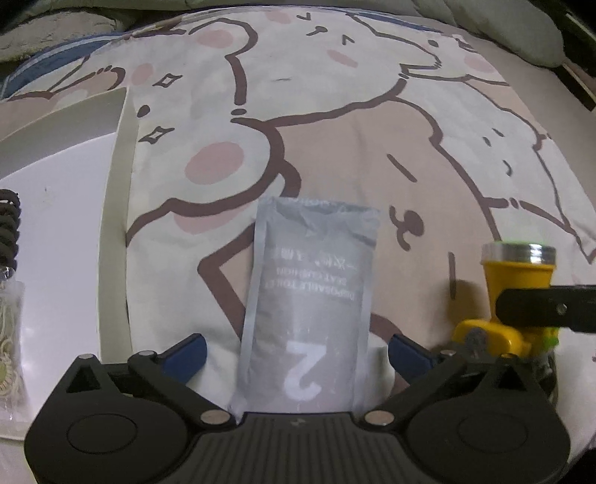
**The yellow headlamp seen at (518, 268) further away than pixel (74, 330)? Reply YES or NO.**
NO.

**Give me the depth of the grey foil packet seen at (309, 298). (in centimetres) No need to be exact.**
14 centimetres.

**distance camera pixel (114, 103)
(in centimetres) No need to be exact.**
18 centimetres.

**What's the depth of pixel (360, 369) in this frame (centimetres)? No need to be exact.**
15 centimetres.

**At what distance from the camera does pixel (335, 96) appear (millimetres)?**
242 millimetres.

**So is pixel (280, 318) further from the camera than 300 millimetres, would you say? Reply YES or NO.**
NO.

